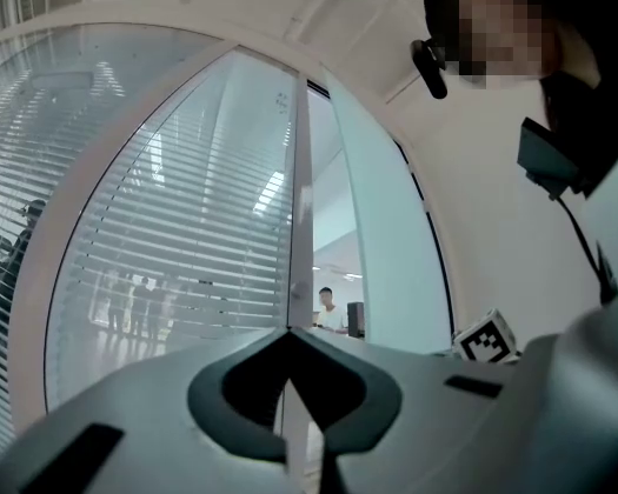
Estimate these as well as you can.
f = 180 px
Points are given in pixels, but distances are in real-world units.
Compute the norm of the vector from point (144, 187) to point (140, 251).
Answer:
Best guess: 119 millimeters.
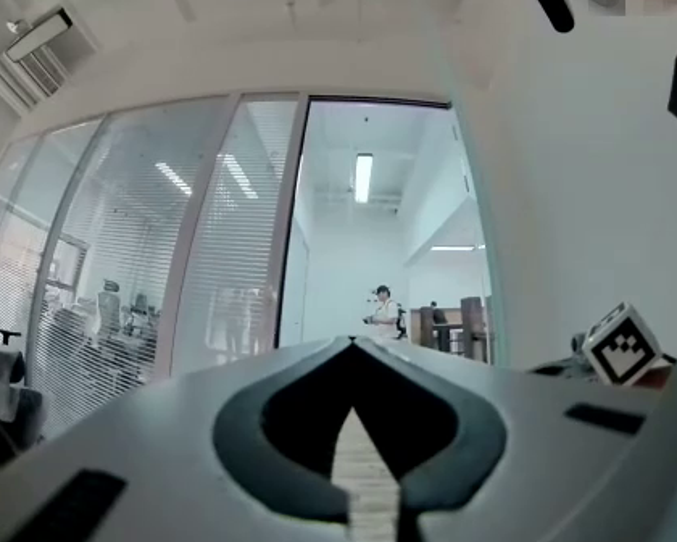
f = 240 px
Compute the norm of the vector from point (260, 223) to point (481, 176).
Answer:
Best guess: 1081 millimeters.
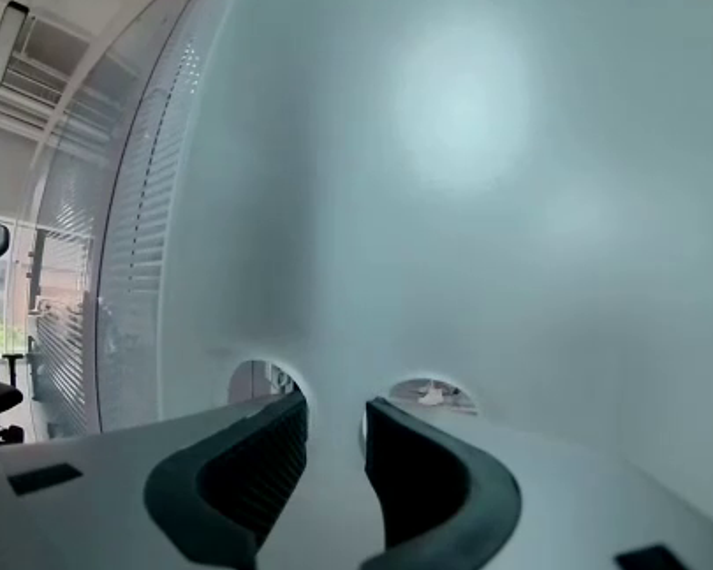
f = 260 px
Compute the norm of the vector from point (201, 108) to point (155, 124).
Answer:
Best guess: 160 millimeters.
